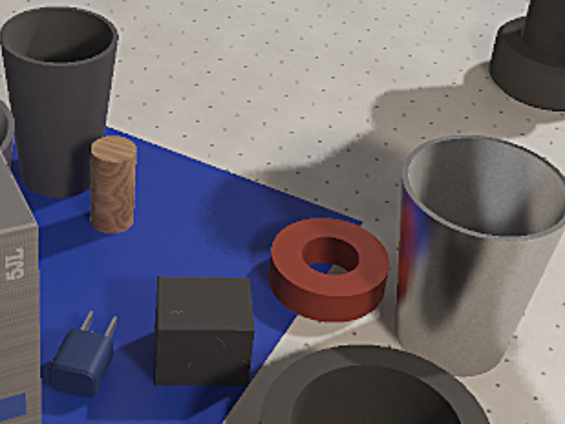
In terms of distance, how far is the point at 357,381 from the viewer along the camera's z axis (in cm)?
55.8

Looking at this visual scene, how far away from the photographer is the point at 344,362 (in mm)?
551

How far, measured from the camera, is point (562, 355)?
64.0 centimetres

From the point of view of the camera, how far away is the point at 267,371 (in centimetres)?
60.8

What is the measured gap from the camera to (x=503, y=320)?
0.592 meters

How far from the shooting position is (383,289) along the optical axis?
0.651 metres

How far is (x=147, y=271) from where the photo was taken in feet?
2.156
